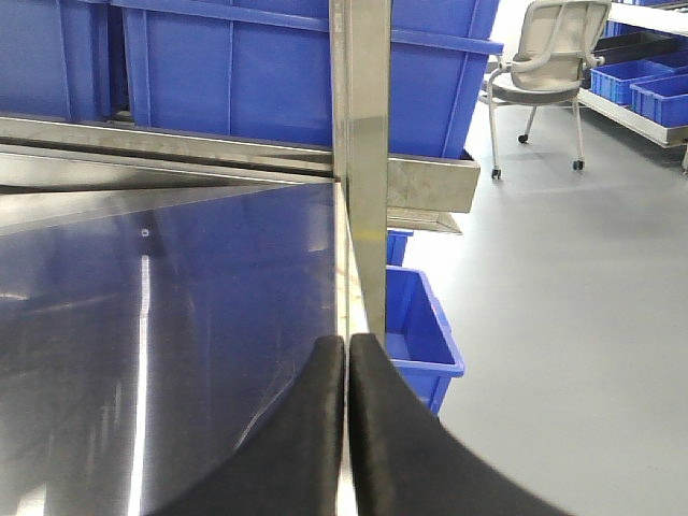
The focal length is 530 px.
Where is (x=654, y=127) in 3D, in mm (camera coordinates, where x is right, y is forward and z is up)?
(1704, 2944, 632)

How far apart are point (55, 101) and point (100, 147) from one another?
0.095 m

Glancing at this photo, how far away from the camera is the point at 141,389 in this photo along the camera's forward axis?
326 millimetres

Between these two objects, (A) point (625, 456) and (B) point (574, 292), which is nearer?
(A) point (625, 456)

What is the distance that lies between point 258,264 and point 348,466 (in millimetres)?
357

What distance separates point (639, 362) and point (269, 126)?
133.5 cm

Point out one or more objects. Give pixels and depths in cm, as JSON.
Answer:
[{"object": "office chair", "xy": [548, 55], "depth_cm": 259.4}, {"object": "small blue bin", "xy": [421, 323], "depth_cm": 117.2}]

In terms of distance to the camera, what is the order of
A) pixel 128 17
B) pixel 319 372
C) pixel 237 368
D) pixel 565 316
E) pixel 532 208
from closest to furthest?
pixel 319 372 → pixel 237 368 → pixel 128 17 → pixel 565 316 → pixel 532 208

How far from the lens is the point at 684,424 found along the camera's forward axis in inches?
51.82

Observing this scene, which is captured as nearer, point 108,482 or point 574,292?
point 108,482

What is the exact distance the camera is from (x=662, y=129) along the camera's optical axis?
287.2cm

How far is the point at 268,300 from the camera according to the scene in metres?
0.412

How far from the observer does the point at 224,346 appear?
362 mm

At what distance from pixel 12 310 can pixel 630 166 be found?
3.196 metres

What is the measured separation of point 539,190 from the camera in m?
2.697

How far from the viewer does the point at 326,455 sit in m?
0.071

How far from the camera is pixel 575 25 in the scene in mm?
2557

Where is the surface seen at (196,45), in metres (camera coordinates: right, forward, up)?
(-0.181, 0.656, 0.242)
